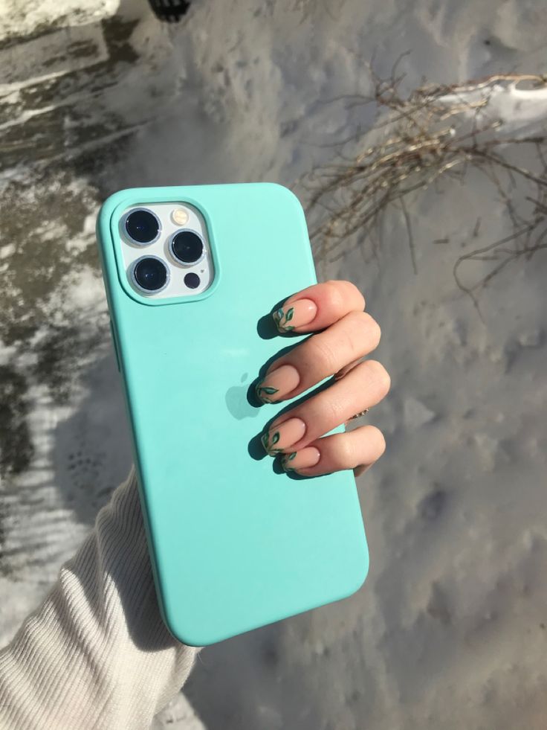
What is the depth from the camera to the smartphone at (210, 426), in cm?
21.8
